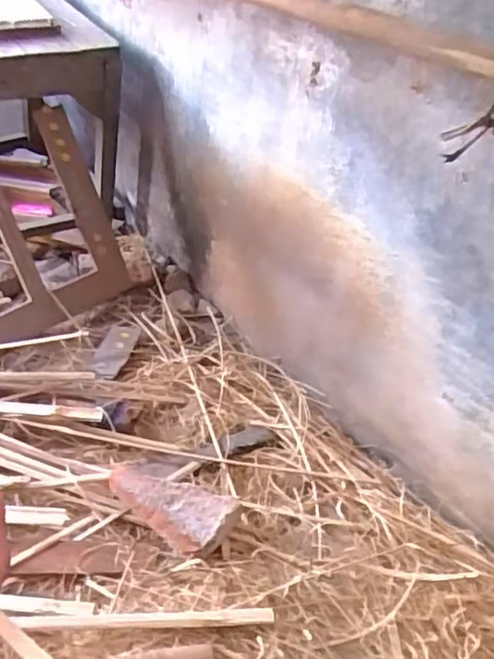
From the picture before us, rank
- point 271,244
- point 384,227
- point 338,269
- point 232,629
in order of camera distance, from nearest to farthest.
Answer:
point 232,629 → point 384,227 → point 338,269 → point 271,244

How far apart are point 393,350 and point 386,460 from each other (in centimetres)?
20.4

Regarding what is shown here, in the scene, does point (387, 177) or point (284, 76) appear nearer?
point (387, 177)

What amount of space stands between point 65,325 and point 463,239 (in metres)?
0.763

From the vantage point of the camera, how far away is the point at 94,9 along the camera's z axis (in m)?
1.360

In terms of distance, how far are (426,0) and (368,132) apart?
16.7 cm

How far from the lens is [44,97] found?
1177mm

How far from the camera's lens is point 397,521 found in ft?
2.944

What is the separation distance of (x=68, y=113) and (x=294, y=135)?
1.741ft

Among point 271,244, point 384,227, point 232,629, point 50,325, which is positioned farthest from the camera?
point 50,325

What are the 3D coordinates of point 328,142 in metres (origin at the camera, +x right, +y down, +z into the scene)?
(0.118, -0.271, 0.915)

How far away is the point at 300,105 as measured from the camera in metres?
0.919

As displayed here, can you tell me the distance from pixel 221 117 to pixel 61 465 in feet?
2.092

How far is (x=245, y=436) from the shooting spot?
103.5 cm

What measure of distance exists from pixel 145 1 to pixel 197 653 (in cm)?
109.1

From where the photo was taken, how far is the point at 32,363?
1.127 meters

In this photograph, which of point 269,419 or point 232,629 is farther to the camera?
point 269,419

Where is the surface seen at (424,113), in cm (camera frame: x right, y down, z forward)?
(21.4, -26.1, 76.7)

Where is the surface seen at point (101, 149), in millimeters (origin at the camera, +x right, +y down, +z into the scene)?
(-309, -380, 1309)

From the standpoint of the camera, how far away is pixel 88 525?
87.7 centimetres

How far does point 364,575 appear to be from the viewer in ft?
2.777

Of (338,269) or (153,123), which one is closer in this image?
(338,269)

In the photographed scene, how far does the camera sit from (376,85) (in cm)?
79.2
